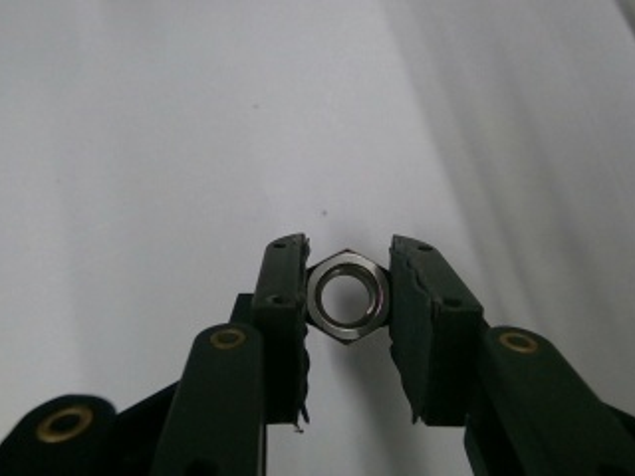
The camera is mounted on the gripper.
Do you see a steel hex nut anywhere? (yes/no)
Yes

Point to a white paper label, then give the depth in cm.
I can't tell, because I don't see any white paper label.

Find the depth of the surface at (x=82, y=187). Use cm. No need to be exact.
Approx. 15 centimetres

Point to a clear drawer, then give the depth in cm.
There isn't a clear drawer in this view.

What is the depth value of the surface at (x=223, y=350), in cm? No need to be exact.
Approx. 7 centimetres

